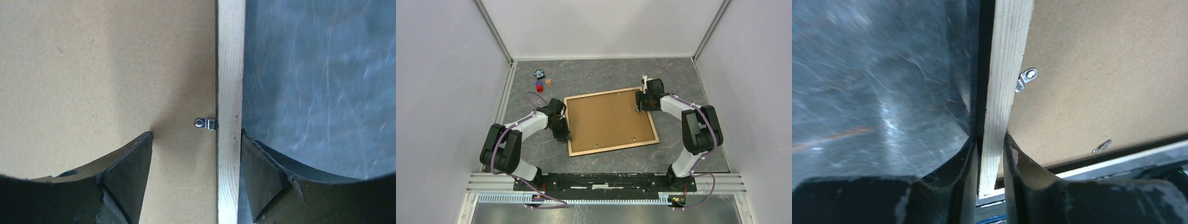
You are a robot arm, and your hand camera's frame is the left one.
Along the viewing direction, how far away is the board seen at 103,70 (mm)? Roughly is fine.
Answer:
141 mm.
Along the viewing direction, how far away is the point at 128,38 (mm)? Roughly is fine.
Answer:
132 mm.
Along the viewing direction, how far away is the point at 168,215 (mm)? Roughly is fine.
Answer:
180 mm.
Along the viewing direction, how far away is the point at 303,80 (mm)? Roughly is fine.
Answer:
144 mm.
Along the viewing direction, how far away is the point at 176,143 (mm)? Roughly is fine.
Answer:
156 mm.
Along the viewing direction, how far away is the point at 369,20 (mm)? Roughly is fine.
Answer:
129 mm.
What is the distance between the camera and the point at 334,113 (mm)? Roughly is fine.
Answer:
150 mm.
